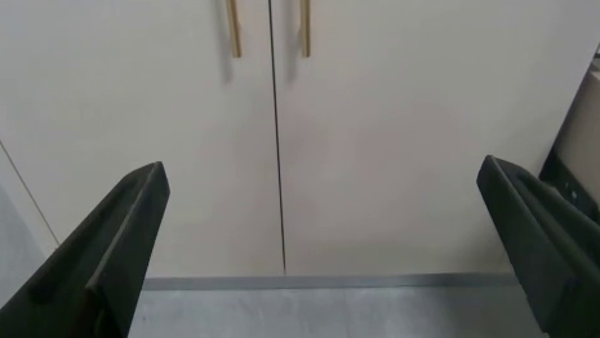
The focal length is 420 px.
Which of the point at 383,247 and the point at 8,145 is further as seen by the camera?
the point at 383,247

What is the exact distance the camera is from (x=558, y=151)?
63.7 cm

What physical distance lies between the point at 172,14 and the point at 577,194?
590 mm

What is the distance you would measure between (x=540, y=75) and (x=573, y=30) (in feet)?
0.202

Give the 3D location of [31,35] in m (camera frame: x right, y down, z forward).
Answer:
(-0.322, -0.160, 0.506)

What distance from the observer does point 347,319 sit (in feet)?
2.841

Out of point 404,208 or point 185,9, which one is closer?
point 185,9

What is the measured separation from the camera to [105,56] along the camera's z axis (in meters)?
0.524

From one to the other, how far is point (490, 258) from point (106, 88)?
71.0 centimetres

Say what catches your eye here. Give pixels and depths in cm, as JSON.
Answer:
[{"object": "cupboard doors", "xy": [399, 83], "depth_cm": 55.6}]

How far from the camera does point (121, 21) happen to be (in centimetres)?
49.8

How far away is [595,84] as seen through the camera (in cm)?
55.9

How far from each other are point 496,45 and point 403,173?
0.720ft

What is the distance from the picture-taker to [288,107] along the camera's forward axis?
1.893 feet

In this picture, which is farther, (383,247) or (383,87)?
(383,247)

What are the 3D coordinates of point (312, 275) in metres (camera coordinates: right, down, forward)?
(0.025, 0.209, 0.818)

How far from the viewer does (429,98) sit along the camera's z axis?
1.872 ft

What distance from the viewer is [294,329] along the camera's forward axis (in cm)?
85.3
